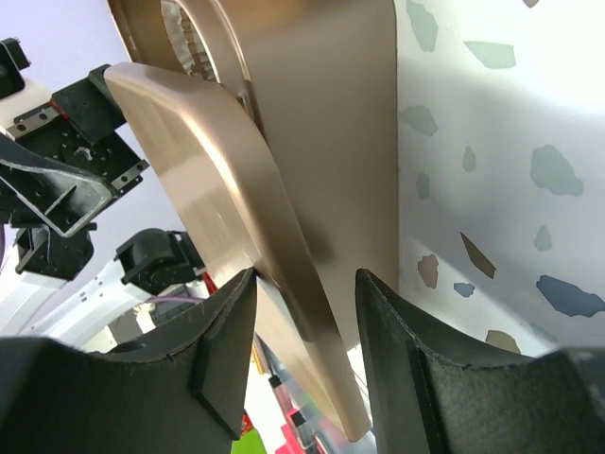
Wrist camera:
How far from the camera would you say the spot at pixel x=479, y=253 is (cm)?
Estimated at 12.9 centimeters.
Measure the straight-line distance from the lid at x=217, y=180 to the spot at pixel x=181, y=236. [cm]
48.6 centimeters or so.
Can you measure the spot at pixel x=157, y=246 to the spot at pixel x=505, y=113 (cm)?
About 49.8 centimeters.
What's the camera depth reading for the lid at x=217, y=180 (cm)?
It's 10.5 centimeters away.
